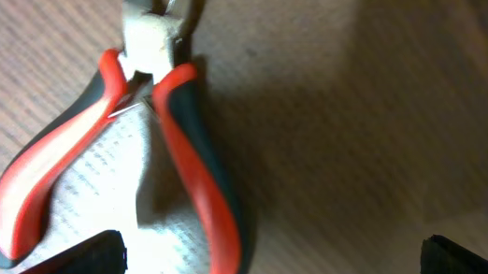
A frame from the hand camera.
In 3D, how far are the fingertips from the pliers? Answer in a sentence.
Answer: The pliers sits 71 mm from the gripper's fingertips.
